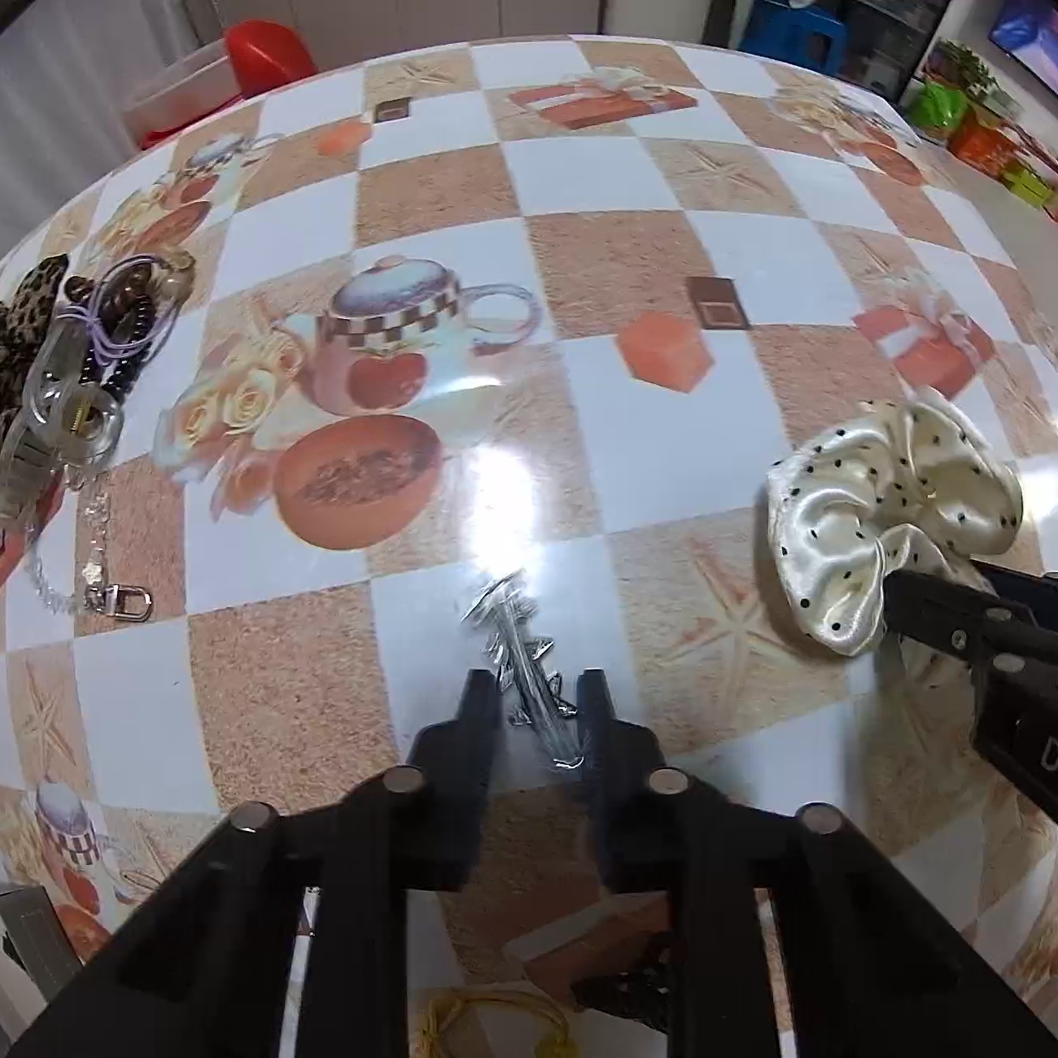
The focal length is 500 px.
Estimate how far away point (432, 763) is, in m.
0.087
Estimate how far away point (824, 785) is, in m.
0.123
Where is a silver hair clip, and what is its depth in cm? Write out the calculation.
Location: (529, 676)
Edges: (490, 585), (567, 769)
Apparent span = sqrt((567 - 490)**2 + (769 - 585)**2) = 199 px
True span ~ 5.4 cm
Depth = focal length * true span / apparent span = 500 * 5.4 / 199 = 13.6 cm
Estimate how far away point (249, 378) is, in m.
0.149
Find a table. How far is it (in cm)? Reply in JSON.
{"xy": [443, 188], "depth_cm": 16.6}
